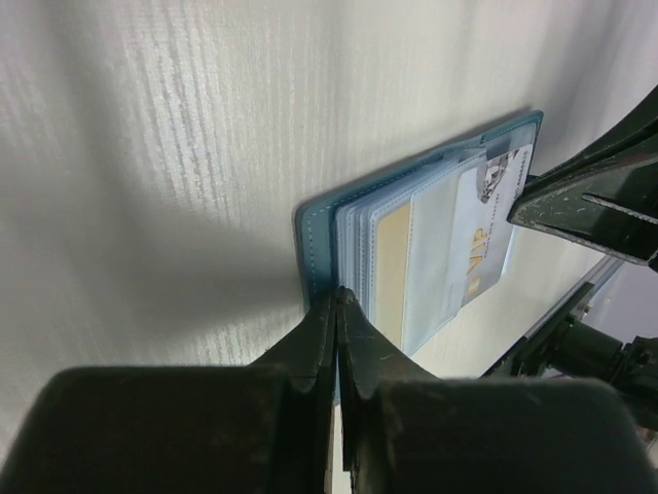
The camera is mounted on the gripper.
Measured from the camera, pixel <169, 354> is 0.12 m away.
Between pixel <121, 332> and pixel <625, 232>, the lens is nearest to pixel <121, 332>.
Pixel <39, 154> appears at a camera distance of 0.08 m.
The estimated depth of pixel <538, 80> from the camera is 0.21 m.
